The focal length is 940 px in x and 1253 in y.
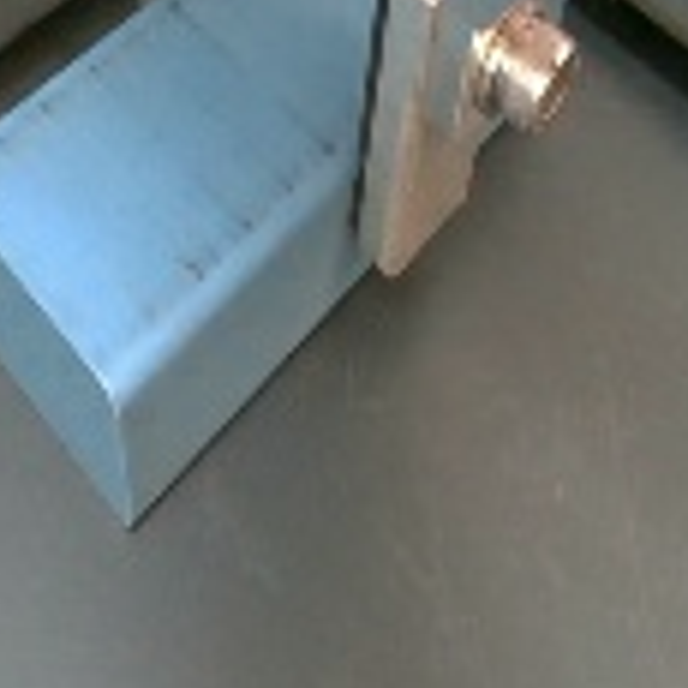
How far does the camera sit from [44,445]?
132 mm

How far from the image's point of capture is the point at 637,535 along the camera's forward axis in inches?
5.40

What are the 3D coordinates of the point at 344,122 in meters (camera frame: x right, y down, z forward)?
(0.000, -0.025, 0.143)

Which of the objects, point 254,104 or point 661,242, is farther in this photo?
point 661,242

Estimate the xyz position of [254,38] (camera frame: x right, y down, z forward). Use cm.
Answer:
(-1.5, -3.7, 14.9)

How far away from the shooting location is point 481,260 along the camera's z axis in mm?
158

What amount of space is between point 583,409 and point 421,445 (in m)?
0.026

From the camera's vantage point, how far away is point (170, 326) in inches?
4.85

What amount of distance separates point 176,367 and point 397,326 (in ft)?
0.131

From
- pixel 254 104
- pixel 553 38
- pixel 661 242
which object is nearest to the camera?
pixel 553 38

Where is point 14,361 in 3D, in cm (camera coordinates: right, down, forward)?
(-4.9, 0.2, 13.5)

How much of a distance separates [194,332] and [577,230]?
2.80 inches

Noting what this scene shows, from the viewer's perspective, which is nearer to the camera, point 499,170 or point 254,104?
point 254,104

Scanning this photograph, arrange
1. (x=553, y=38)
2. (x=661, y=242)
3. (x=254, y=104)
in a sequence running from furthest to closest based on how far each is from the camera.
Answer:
(x=661, y=242), (x=254, y=104), (x=553, y=38)

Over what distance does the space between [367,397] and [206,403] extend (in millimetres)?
25

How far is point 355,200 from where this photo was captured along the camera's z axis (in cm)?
14.5

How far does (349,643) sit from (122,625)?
3.0 centimetres

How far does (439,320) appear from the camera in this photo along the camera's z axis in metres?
0.151

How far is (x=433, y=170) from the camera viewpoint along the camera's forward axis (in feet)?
0.456

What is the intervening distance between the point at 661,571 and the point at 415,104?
0.059 m

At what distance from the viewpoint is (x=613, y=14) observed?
7.51 inches

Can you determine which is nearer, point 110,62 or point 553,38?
point 553,38

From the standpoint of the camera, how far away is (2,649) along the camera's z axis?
0.118m
